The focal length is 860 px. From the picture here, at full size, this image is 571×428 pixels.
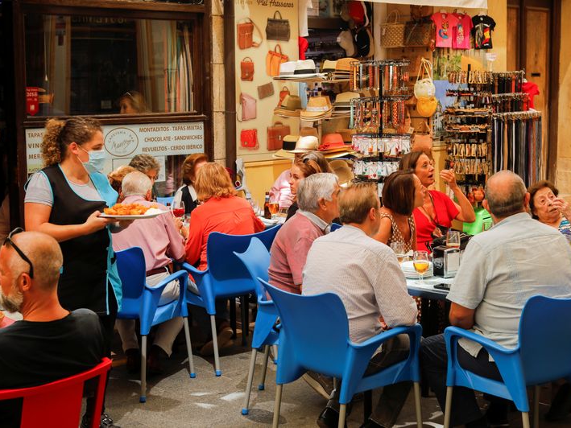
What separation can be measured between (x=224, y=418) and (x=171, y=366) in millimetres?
1071

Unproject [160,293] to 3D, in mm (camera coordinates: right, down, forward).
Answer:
(-792, 503, 5422)

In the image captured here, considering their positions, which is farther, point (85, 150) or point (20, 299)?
point (85, 150)

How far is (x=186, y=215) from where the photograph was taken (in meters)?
7.64

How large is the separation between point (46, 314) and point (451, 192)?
8.15m

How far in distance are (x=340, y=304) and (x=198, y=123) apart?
17.7 ft

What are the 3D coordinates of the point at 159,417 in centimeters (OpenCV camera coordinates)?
(-74, 120, 503)

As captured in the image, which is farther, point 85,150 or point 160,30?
point 160,30

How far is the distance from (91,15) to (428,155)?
3.45m

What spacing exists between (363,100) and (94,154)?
413 centimetres

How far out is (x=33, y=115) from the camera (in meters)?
7.79

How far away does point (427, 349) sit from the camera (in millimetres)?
4375

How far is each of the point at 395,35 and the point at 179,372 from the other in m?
6.02

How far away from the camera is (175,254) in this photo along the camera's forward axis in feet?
19.6

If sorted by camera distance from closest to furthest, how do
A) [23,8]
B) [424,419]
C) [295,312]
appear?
[295,312]
[424,419]
[23,8]

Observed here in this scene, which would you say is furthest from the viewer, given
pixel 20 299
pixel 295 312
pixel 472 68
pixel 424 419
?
pixel 472 68

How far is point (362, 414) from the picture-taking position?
5002 mm

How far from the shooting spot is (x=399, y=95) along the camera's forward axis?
821 cm

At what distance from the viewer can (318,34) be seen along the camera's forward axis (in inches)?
402

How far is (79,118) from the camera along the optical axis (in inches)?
185

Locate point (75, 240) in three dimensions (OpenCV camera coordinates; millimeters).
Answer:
(-1105, 142, 4490)

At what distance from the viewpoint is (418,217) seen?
20.8ft

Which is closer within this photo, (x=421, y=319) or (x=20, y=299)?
(x=20, y=299)
